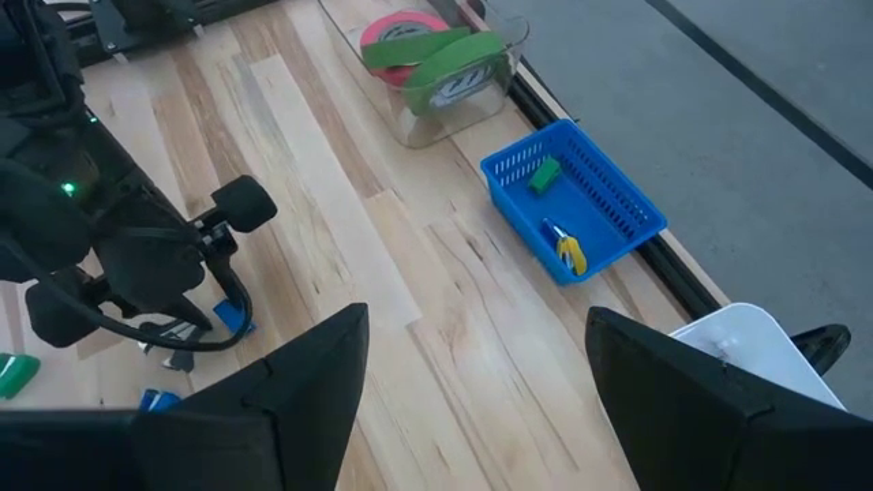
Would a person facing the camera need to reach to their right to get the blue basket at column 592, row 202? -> no
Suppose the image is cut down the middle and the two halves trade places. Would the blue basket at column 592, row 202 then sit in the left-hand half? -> yes
